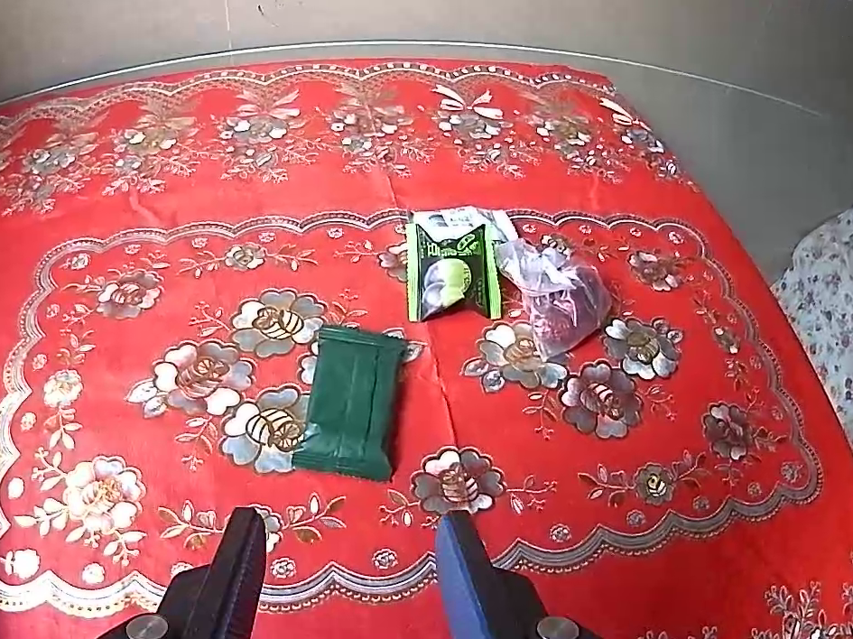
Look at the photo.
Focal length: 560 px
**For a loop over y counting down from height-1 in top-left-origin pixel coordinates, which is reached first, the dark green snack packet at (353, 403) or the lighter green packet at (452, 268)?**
The dark green snack packet.

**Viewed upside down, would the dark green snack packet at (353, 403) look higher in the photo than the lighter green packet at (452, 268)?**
Yes.

